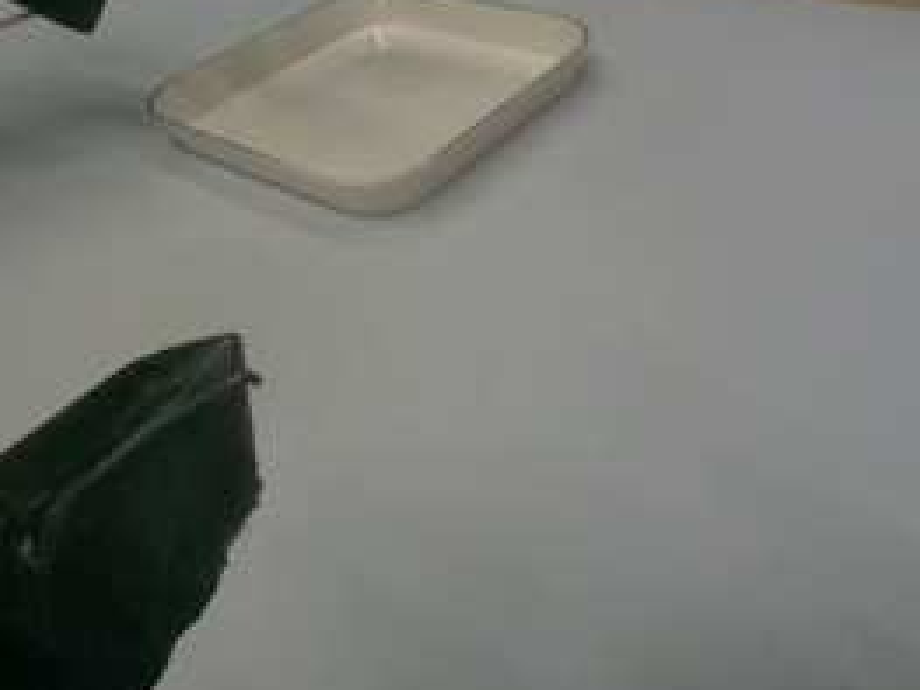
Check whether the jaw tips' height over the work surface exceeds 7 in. No.
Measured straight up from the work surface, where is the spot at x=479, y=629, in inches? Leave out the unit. 0.0
